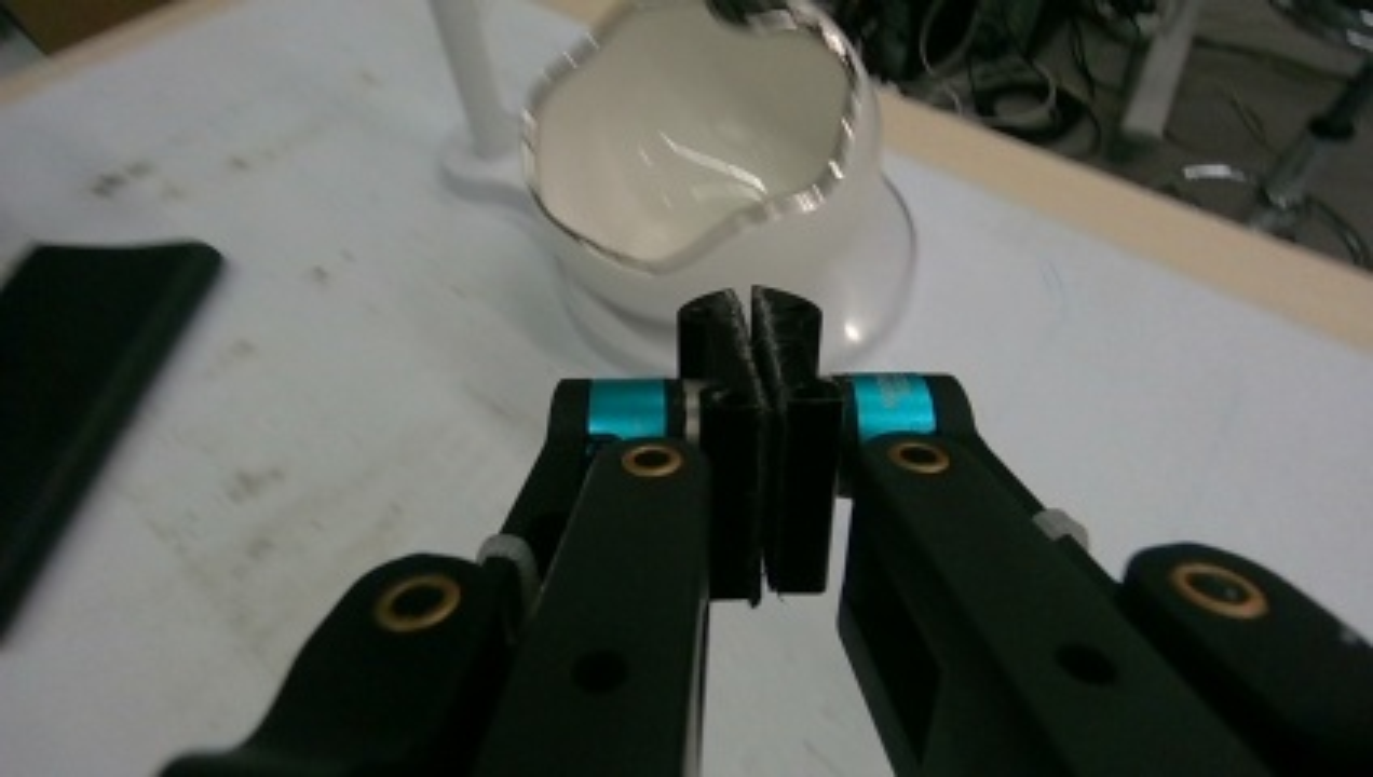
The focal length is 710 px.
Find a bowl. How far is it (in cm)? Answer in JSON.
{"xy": [714, 147], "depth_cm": 31.1}
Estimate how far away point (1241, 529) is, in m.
0.24
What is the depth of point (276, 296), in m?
0.34
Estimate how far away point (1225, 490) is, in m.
0.25
